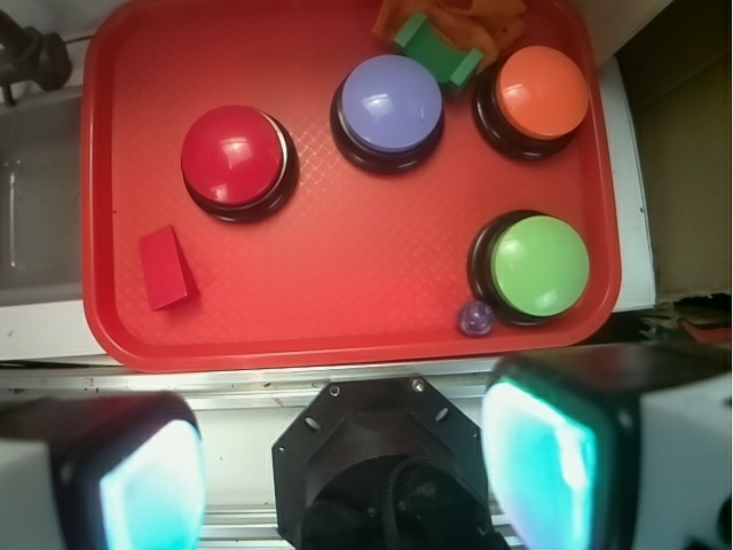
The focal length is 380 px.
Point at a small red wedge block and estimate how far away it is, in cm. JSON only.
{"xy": [167, 267], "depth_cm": 27.3}
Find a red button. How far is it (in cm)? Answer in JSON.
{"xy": [231, 159], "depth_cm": 25.4}
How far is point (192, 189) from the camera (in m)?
0.265
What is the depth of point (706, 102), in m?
0.244
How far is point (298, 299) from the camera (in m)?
0.288
